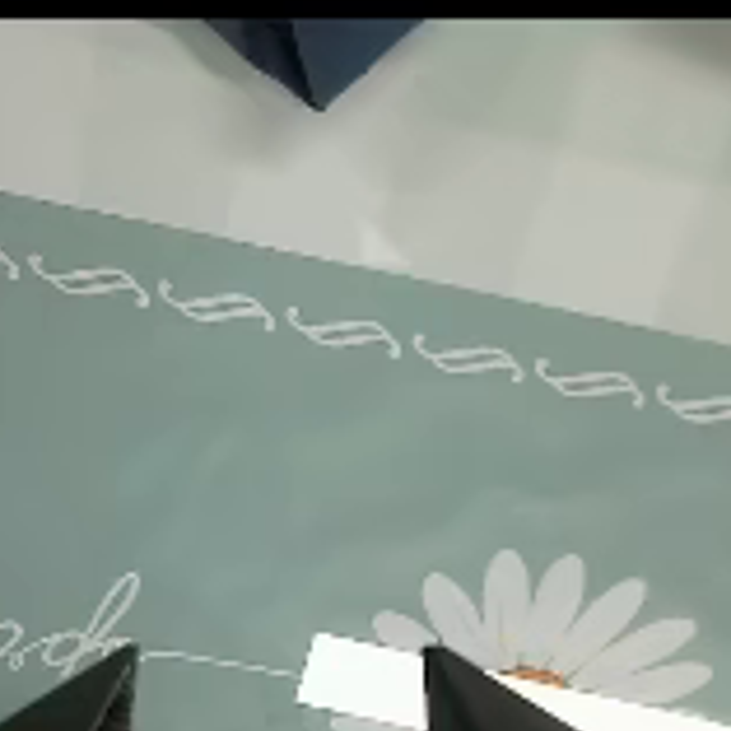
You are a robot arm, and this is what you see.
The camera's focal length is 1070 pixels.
Q: Tell me the distance from the camera to the point at x=584, y=663.
A: 0.352 meters.
Q: Is the point at x=588, y=160 at less than 0.5 meters from the camera? (yes/no)
A: Yes.
Q: Report the depth value at the point at x=337, y=295.
A: 0.304 meters.
Q: Order the point at x=188, y=602 and the point at x=2, y=95 by distance to the camera: which is closest?
A: The point at x=2, y=95.
Q: Can you tell if the point at x=412, y=132 is more than 0.1 meters away from the camera? (yes/no)
A: Yes.
Q: How far is the point at x=146, y=123 from me, looking through this camera?
A: 0.285 meters.
Q: how far is the point at x=412, y=132 from the point at x=584, y=663 in real life
A: 0.181 meters.
Q: how far is it the point at x=146, y=123 to the point at x=337, y=295
A: 0.069 meters.
